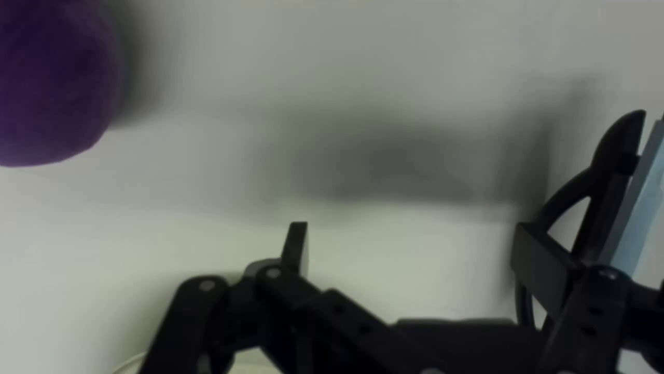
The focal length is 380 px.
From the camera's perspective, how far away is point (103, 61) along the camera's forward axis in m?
0.126

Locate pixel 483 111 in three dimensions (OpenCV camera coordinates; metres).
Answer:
(0.067, -0.034, 0.169)

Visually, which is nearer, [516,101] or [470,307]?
[516,101]

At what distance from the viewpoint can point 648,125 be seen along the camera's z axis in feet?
0.565

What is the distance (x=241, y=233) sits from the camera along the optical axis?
0.611 feet

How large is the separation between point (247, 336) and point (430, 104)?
118 millimetres

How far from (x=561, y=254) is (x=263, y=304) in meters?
0.099

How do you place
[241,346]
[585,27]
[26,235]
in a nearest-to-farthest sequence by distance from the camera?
[241,346], [585,27], [26,235]

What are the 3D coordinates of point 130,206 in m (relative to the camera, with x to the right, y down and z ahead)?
(-0.095, 0.008, 0.180)

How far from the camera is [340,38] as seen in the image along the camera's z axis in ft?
0.514

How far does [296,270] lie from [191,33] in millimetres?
105

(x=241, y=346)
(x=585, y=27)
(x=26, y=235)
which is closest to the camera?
(x=241, y=346)

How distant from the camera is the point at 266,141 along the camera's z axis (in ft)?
0.560

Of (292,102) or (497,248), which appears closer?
(292,102)

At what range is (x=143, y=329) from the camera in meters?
0.204

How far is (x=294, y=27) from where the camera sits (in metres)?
0.155

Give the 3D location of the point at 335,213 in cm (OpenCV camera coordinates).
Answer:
(0.1, 1.2, 18.4)

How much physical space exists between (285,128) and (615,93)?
0.479 feet

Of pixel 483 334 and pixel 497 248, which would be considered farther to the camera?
pixel 497 248

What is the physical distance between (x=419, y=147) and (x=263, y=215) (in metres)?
0.080

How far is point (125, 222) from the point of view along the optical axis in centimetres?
18.2

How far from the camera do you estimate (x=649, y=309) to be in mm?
110

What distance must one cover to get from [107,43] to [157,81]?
0.107 ft
